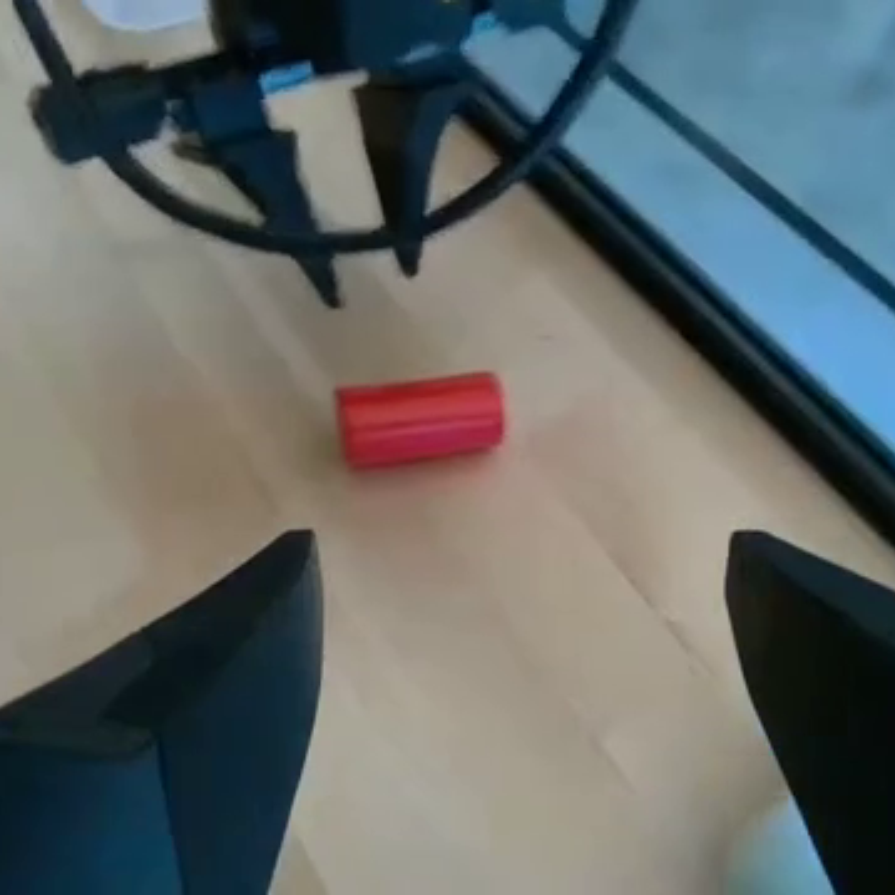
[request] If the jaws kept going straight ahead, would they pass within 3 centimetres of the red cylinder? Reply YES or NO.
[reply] NO.
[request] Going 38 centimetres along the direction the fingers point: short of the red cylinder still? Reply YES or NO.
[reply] NO.
